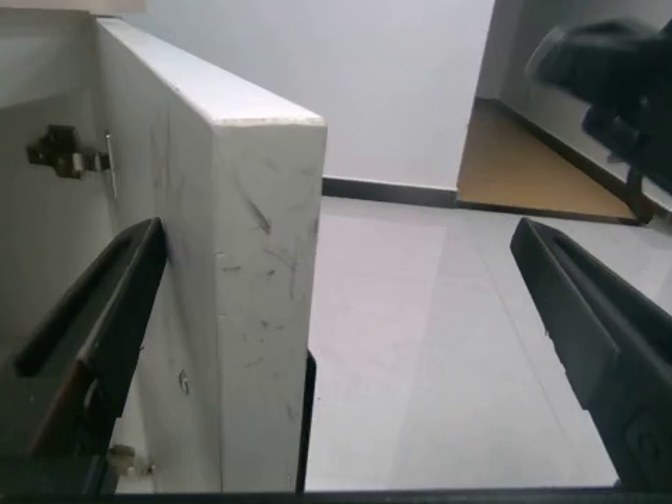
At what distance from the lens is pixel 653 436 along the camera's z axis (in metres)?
0.077

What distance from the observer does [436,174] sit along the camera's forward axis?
150.9 centimetres

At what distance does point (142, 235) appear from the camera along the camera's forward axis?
0.379 feet

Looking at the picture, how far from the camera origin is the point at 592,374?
91 mm

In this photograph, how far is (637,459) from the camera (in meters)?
0.081

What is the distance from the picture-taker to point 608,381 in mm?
86

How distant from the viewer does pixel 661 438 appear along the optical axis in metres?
0.075
